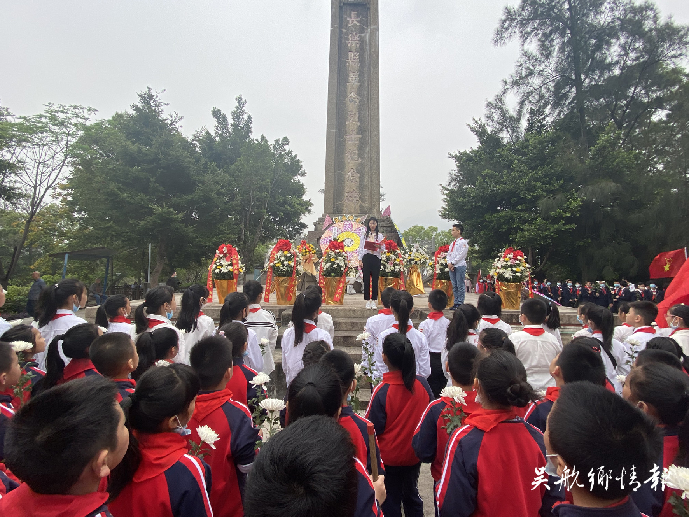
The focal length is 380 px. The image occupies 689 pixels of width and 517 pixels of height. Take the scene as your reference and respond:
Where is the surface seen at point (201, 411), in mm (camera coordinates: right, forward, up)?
(-674, 1790, -723)

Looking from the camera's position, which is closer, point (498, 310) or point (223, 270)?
point (498, 310)

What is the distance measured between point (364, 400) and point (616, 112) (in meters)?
23.6

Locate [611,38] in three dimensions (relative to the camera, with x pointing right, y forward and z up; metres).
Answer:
(13.66, 19.36, 11.26)

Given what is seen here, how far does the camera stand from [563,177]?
59.6 feet

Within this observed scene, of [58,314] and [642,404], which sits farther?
[58,314]

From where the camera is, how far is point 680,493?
1.34 m

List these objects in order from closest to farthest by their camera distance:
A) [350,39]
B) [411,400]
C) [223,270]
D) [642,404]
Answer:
[642,404]
[411,400]
[223,270]
[350,39]

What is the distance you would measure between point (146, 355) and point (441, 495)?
186cm

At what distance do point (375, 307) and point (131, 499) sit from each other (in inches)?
240

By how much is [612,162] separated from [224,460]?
20.8m

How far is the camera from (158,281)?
21.3m

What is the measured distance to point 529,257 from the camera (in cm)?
1947

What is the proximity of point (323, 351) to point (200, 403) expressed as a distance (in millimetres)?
760

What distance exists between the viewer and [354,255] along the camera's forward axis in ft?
37.2

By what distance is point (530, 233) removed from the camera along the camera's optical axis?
17.1 meters

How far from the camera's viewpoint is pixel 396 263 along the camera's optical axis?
855cm

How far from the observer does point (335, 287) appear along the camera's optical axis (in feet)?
25.7

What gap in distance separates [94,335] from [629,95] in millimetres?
25605

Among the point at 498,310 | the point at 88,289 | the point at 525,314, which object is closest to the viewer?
the point at 525,314

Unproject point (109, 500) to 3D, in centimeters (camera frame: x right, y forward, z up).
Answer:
(-80, 129, -83)

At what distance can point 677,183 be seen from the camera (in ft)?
55.4

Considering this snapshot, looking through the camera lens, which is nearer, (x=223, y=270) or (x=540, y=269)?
(x=223, y=270)
